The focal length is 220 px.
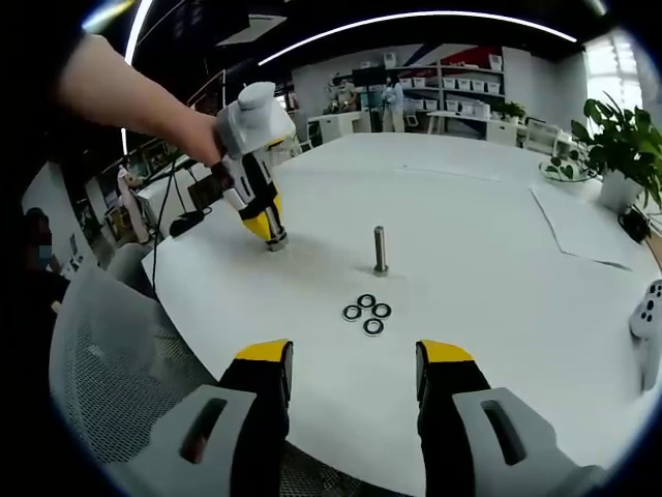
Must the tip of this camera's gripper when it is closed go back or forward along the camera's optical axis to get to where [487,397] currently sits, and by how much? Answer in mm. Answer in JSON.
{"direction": "back", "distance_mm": 77}

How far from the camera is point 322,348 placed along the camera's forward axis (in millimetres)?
186

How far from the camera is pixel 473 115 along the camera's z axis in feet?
7.057

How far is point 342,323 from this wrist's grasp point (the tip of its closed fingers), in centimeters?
8.1

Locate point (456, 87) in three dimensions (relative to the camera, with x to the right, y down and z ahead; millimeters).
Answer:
(2343, -3367, 3214)

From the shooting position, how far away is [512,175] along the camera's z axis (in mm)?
438

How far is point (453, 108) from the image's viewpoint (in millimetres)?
3527

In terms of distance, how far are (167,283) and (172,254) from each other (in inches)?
4.62

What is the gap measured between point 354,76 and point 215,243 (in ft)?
13.645

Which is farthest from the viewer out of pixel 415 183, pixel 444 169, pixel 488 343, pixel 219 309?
pixel 444 169

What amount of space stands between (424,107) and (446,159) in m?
4.619

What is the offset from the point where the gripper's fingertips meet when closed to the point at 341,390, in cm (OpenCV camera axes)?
(-1.4, 6.1, 2.3)

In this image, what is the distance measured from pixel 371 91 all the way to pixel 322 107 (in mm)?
1668

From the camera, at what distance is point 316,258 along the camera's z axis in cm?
29.3

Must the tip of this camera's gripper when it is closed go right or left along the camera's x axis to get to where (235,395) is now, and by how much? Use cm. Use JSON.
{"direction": "left", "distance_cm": 5.0}

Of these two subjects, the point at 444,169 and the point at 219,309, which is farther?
the point at 444,169

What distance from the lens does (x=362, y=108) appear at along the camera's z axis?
138.62 inches

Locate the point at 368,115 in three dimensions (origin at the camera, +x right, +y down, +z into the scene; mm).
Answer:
(436, -2421, 3460)

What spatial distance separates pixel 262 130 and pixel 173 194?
2135 millimetres

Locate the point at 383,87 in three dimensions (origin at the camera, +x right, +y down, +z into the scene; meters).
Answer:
(0.724, -3.034, 3.280)

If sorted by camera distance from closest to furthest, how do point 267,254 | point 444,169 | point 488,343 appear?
point 488,343 < point 267,254 < point 444,169

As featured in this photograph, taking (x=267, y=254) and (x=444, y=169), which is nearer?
(x=267, y=254)

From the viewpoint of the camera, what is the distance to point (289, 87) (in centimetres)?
446.3

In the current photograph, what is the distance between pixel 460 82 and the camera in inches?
121.71

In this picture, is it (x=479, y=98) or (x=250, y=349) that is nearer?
(x=250, y=349)

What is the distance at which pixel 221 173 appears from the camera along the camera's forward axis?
22.1 cm

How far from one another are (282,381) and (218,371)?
15.5 centimetres
